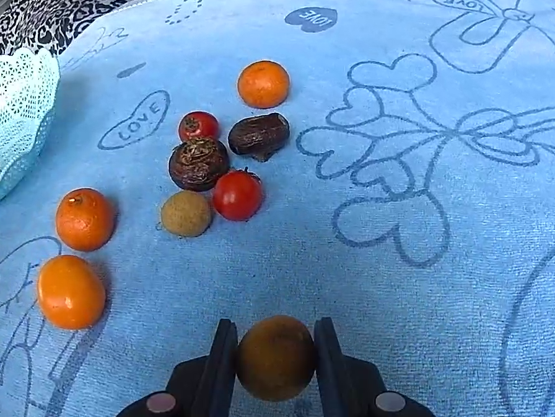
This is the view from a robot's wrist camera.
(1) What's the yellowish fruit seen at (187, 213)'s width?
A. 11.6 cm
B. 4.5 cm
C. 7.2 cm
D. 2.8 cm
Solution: D. 2.8 cm
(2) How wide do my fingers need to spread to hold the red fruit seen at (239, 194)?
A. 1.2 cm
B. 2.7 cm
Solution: B. 2.7 cm
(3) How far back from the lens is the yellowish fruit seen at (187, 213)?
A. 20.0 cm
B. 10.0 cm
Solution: A. 20.0 cm
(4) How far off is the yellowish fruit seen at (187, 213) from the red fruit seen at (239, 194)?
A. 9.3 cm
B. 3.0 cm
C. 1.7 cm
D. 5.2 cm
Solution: B. 3.0 cm
